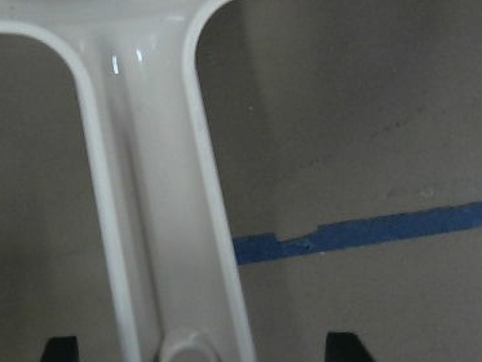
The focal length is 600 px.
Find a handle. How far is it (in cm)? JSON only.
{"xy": [171, 263], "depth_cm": 14.6}
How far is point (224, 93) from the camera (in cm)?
21.4
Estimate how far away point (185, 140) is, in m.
0.146
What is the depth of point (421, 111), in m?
0.220
